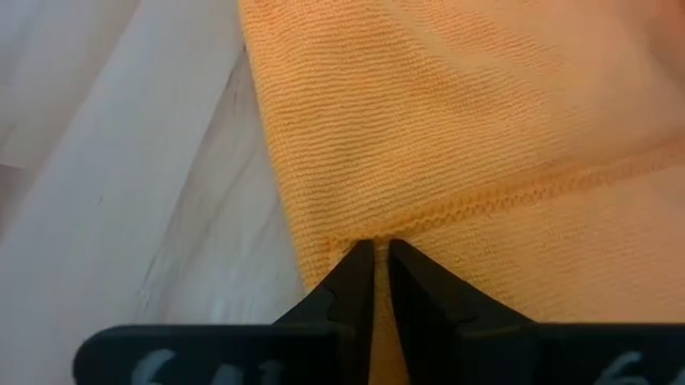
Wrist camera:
Q: Does the gap between the lens and point (535, 292) exceed 20 cm?
A: No.
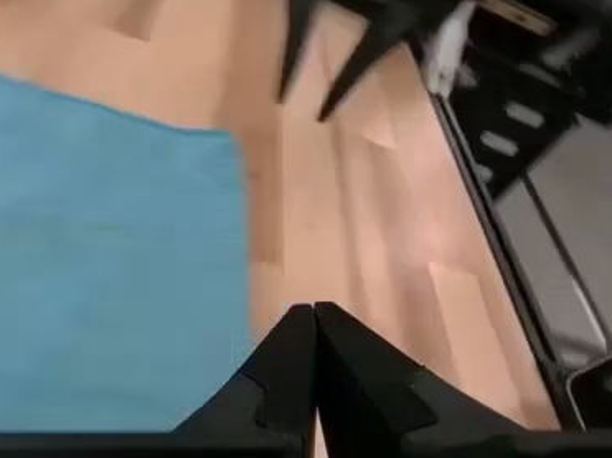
Q: Does the gap between the lens and point (523, 359) exceed 10 cm?
A: Yes.
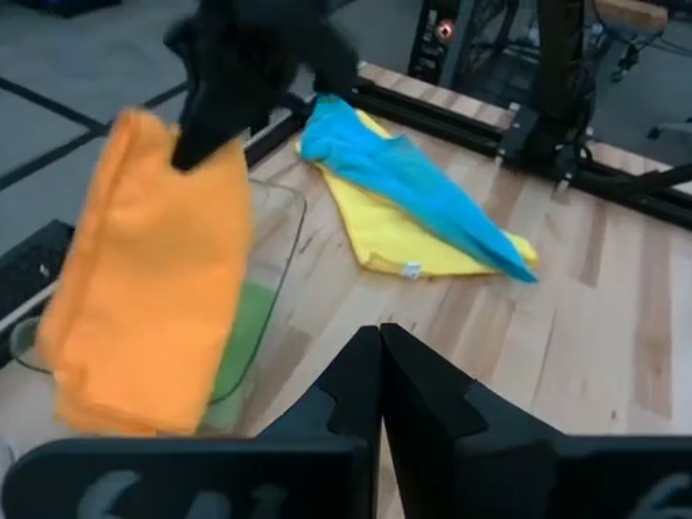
Q: Does the gap between the lens and point (241, 424) exceed 18 cm?
A: Yes.
